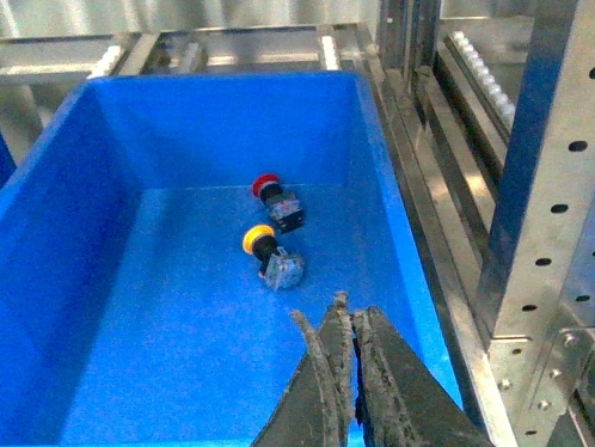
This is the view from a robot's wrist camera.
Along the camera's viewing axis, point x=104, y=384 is 44.5 cm out.
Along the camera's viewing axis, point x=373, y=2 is 104.8 cm out.
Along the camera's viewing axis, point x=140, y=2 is 102.2 cm out.
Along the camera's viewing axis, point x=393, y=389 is 7.3 cm out.
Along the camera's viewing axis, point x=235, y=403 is 42.5 cm out.
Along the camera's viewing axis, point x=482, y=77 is 88.2 cm out.
